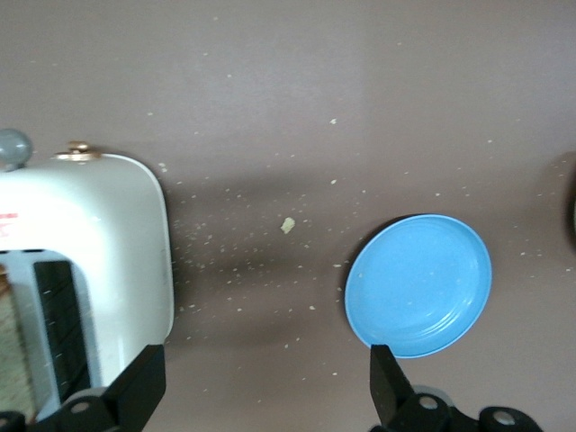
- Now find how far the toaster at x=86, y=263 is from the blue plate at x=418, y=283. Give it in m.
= 0.386
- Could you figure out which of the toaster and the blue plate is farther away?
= blue plate
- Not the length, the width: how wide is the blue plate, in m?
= 0.199
